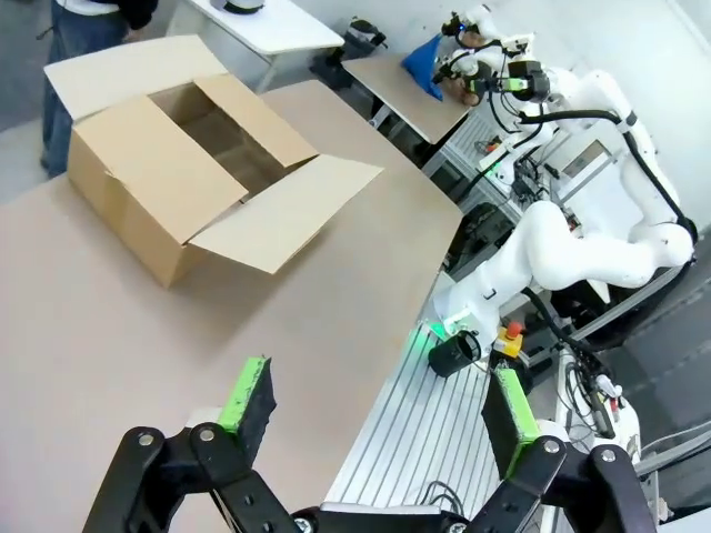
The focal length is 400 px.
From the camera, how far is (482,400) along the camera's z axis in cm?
96.6

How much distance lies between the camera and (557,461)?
0.08 m

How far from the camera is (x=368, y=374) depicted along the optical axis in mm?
627

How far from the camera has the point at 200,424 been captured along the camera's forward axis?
0.10m

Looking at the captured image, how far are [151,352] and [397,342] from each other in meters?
0.41

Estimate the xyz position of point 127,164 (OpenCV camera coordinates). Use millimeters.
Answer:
(-292, -138, 446)

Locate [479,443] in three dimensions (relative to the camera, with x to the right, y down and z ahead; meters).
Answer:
(0.295, 0.408, 0.871)

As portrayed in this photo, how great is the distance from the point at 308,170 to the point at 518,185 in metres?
1.67

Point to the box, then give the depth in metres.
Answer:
[143, 193], 0.443 metres

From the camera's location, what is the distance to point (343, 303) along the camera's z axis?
0.68m

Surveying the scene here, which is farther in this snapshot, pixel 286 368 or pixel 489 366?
pixel 489 366

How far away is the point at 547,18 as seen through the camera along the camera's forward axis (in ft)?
7.62

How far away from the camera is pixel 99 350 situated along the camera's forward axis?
0.41m

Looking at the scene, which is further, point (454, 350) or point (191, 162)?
point (454, 350)

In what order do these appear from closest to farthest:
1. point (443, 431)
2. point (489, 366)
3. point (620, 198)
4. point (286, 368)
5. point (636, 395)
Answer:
point (286, 368), point (443, 431), point (489, 366), point (620, 198), point (636, 395)

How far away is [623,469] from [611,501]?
11 millimetres

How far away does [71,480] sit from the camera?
0.31 metres

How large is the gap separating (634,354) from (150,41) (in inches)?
135.16
